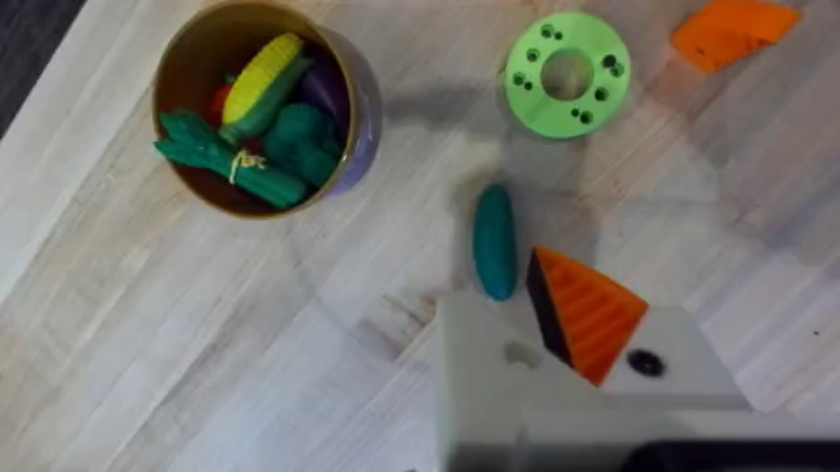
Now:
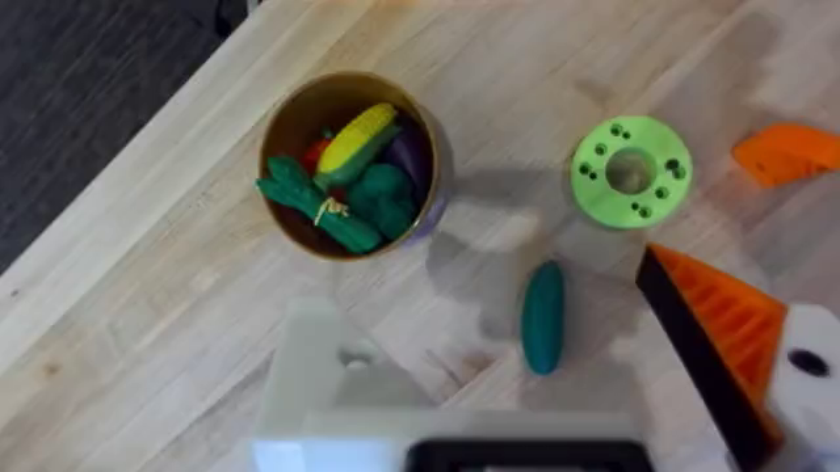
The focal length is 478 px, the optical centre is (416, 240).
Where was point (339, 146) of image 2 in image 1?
[242, 90]
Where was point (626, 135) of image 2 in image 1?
[558, 36]
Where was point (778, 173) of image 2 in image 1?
[719, 54]
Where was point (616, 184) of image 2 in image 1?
[553, 91]
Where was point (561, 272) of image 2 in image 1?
[507, 194]
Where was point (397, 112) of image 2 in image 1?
[303, 41]
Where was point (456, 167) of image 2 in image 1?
[382, 95]
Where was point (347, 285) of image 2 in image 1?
[288, 241]
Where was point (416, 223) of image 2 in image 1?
[341, 165]
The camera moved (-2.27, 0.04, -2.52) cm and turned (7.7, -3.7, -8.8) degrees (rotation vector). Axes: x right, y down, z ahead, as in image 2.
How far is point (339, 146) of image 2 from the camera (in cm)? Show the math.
Match in image 1: (242, 90)
Lens distortion: small
Corrected for the turn = (242, 90) rotated by (-7.7, 3.7, 8.8) degrees = (300, 139)
Disparity in x = 300 - 339 = -39 px
Pixels from centre = 300 - 416 = -116 px
Depth = (focal length * move right - pixels from centre * move ahead) / disparity = (478 * (-2.27) - (-116) * (-2.52)) / (-39) = (-1085.06 - 292.32) / (-39) = -1377.38 / (-39) = 35.3 cm
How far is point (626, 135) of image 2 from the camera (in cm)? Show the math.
Match in image 1: (558, 36)
Lens distortion: small
Corrected for the turn = (558, 36) rotated by (-7.7, 3.7, 8.8) degrees = (610, 130)
Disparity in x = 610 - 626 = -16 px
Pixels from centre = 610 - 416 = 194 px
Depth = (focal length * move right - pixels from centre * move ahead) / disparity = (478 * (-2.27) - 194 * (-2.52)) / (-16) = (-1085.06 - (-488.88)) / (-16) = -596.18 / (-16) = 37.3 cm
